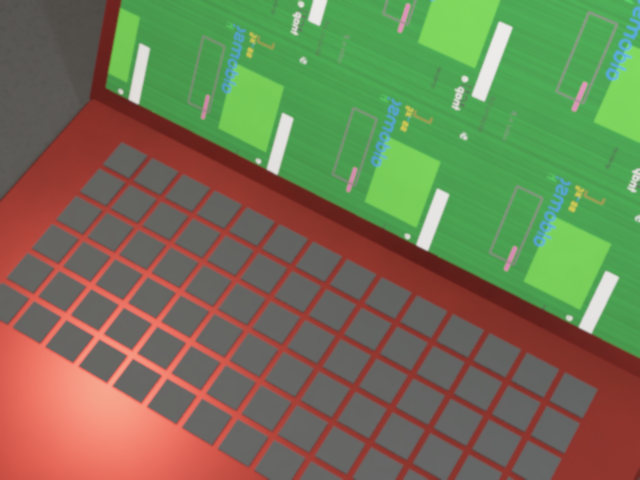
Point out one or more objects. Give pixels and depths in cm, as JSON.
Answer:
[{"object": "laptop", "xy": [333, 248], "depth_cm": 55.7}]

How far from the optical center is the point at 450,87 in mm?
510

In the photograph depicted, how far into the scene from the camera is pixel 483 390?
51.8 cm

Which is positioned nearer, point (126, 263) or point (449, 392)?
point (449, 392)

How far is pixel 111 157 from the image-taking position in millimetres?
584

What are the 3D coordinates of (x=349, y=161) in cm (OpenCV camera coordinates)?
(1.4, -3.7, 54.8)

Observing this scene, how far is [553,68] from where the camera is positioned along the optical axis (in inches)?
19.10

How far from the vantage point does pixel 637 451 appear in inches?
19.84

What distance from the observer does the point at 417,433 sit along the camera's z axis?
1.665 feet

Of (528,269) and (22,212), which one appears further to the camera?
(22,212)

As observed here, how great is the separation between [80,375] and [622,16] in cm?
28.1

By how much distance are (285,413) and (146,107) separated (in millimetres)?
179

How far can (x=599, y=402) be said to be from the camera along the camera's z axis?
0.516m

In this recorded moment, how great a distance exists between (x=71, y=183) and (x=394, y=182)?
163mm

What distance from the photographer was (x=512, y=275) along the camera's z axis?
0.531 metres

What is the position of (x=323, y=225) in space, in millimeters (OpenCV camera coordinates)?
(2, -7, 564)
